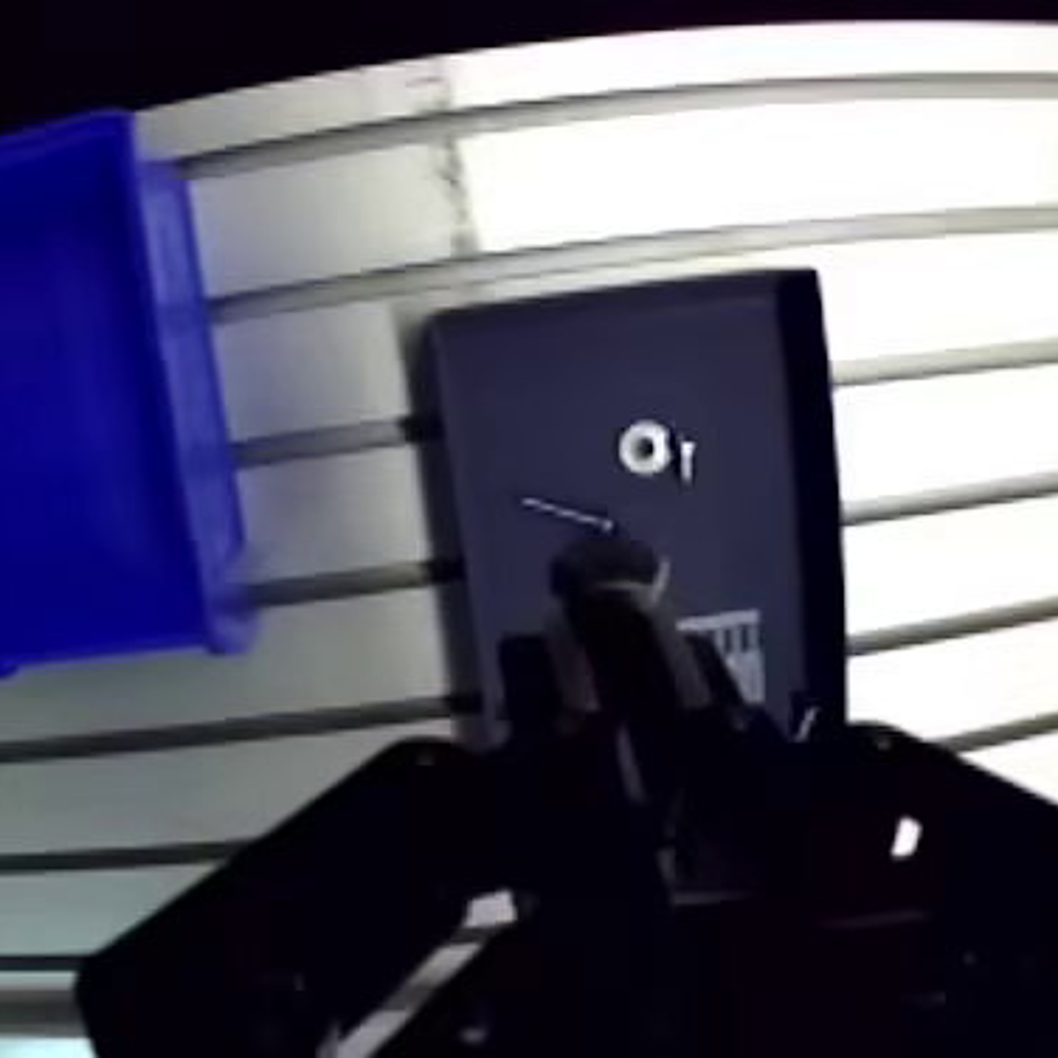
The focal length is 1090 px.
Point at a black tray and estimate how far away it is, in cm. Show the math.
Location: (758, 339)
Endpoints: (436, 521), (837, 491)
Size in the image = √((837 - 436)² + (521 - 491)²) = 402 px
Real size ≈ 13.7 cm
Distance from the camera = focal length × real size / size in the image = 1090 × 13.7 / 402 = 37.1 cm
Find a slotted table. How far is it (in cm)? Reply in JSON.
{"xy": [1039, 308], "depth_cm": 34.3}
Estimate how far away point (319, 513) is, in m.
0.370
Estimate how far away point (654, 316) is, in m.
0.345
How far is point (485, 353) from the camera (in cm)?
34.8
